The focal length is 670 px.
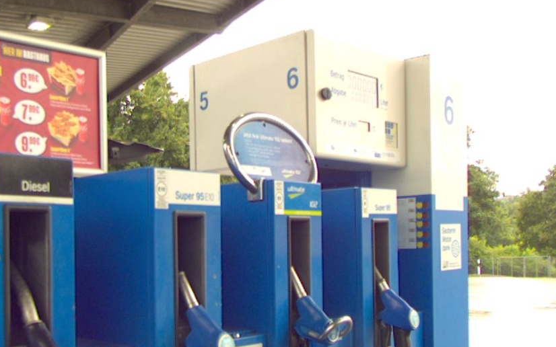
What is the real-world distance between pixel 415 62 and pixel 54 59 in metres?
1.32

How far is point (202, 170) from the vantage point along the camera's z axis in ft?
5.09

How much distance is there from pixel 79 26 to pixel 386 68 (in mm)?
1106

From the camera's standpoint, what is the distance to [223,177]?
5.11ft

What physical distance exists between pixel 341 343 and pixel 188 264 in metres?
9.25

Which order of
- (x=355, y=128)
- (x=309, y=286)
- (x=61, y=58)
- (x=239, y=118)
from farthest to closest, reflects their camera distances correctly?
1. (x=309, y=286)
2. (x=355, y=128)
3. (x=239, y=118)
4. (x=61, y=58)

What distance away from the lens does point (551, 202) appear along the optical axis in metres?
57.6

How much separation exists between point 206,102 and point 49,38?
3.09ft

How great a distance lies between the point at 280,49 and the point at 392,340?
966cm

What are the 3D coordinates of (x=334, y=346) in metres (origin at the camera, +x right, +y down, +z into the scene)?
(0.87, 2.60, 10.52)

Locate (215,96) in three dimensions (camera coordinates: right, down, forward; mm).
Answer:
(-210, -243, 2231)

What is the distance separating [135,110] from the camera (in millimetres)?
1584

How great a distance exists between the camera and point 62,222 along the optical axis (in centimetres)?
119

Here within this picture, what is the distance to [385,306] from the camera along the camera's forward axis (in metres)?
18.5

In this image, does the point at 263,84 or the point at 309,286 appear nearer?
the point at 263,84

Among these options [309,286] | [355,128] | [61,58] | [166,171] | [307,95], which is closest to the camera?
[61,58]

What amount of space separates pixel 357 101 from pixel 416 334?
33.7 feet

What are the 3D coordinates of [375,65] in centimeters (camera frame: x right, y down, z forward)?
(25, -28, 194)

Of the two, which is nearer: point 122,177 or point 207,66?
point 122,177

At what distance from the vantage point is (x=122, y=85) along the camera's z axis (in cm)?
169

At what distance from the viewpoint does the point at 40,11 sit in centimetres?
154

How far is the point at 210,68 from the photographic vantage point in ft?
7.39

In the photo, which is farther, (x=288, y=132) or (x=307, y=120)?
(x=288, y=132)
